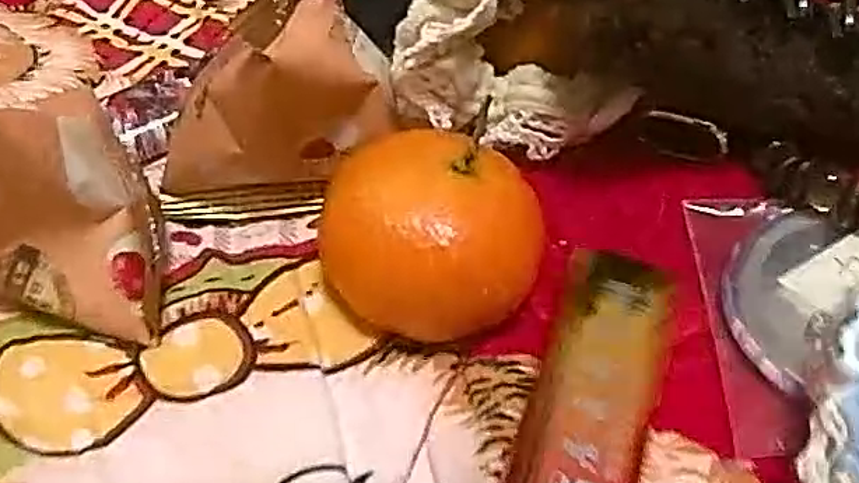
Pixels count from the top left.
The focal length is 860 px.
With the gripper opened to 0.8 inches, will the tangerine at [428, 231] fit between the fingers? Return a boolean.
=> False
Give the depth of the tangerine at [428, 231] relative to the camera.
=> Roughly 5.4 inches.
